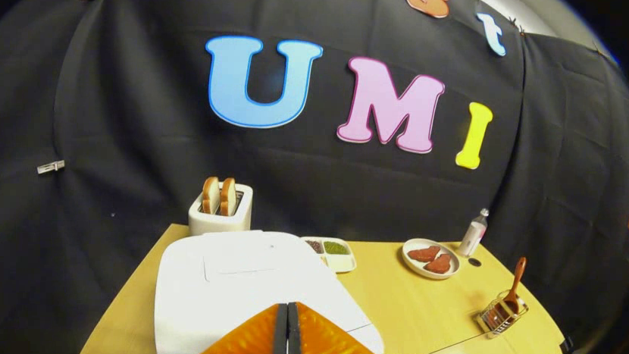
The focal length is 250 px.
how far is the spot at (292, 163) from the spot at (199, 78) in real life
Measure in cm. Just the number.
Answer:
39.7
how far is the spot at (206, 42) from the spot at (455, 289) in real life
Measure in cm. Just the number.
Answer:
106.5
how far is the spot at (203, 26) from the spot at (127, 314) in real life
Measure in cm. Just the number.
Answer:
83.4
